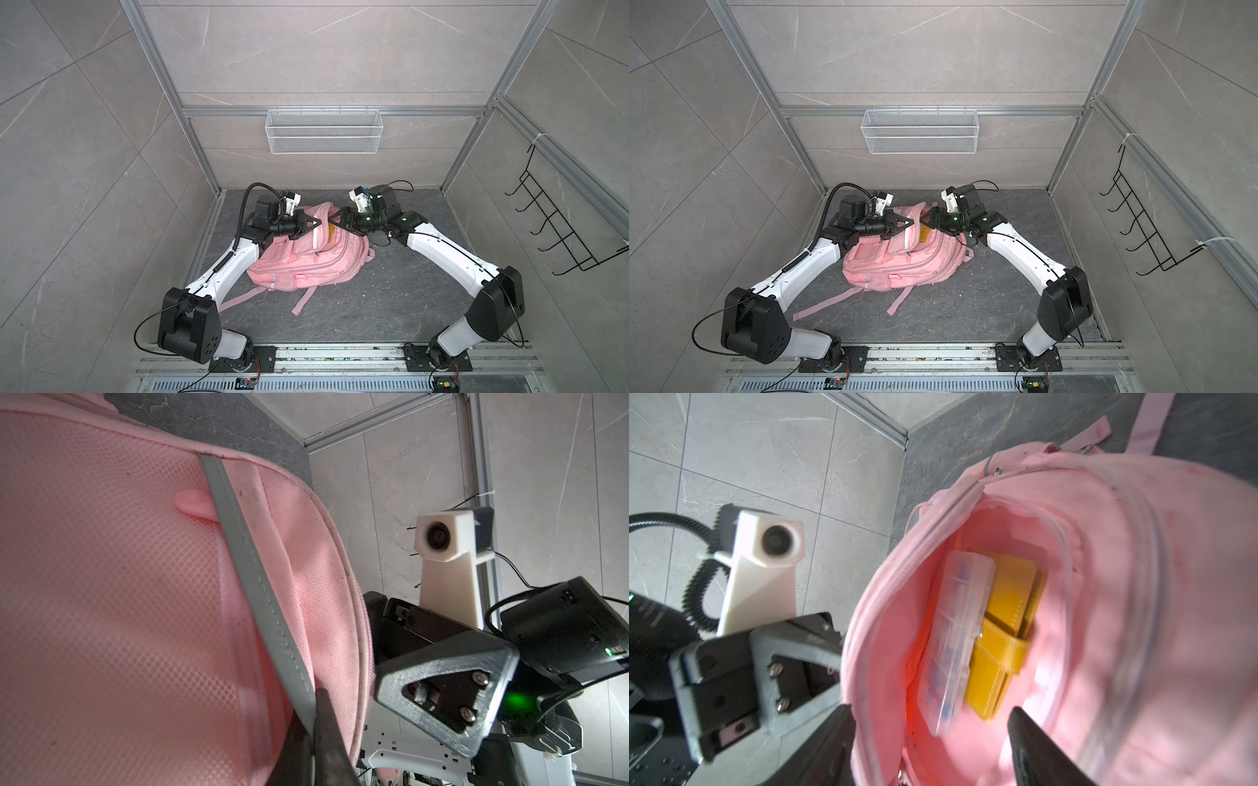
the point at x=164, y=444 / the point at x=111, y=579 distance (mm)	55
real distance the point at x=253, y=600 to the point at x=482, y=553 (mm)	162
the point at x=256, y=415 camera depth (mm)	495
camera proximity the point at x=164, y=444 vs the point at x=482, y=553	point at x=164, y=444
the point at x=313, y=702 depth estimate (mm)	77
sensor-to-point at x=206, y=421 distance (mm)	370
the point at x=111, y=579 depth value (mm)	77
distance from camera to the point at x=253, y=600 (mm)	79
